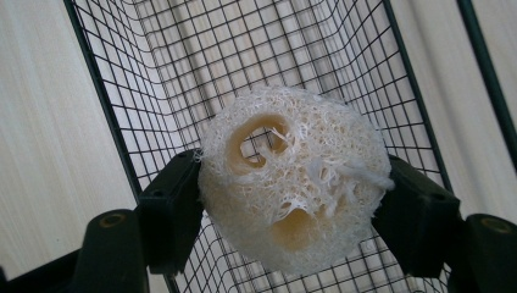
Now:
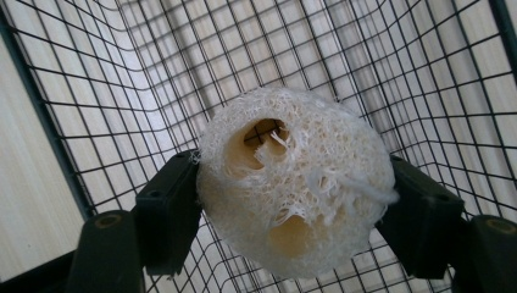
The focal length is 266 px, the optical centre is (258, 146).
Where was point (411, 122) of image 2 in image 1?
hidden
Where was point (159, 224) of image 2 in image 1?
on the gripper
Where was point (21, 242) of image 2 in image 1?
[51, 237]
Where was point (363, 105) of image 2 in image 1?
hidden
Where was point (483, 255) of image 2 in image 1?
on the gripper
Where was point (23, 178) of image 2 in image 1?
[58, 183]
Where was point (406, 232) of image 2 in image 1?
on the gripper
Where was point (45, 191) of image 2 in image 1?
[76, 194]
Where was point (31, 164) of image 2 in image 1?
[66, 171]
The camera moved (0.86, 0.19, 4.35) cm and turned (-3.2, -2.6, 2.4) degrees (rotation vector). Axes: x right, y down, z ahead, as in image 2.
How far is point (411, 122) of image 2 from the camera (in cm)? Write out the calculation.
Same point in image 1: hidden, so can't triangulate
Depth ≈ 15.3 cm
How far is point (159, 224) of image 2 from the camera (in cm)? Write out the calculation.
Same point in image 1: it moves with the camera, so can't triangulate
Depth ≈ 6.7 cm
